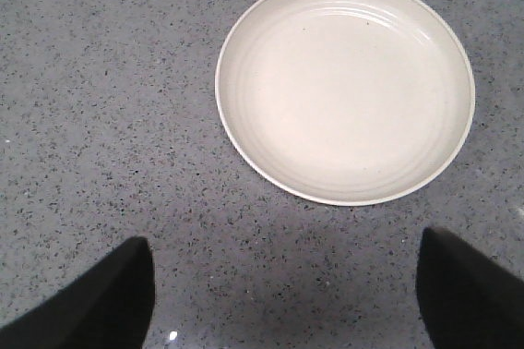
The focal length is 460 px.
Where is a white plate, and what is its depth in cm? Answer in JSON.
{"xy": [345, 92], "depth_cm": 36.5}
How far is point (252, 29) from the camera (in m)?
0.372
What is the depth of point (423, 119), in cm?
35.5
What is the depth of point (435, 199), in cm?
34.1
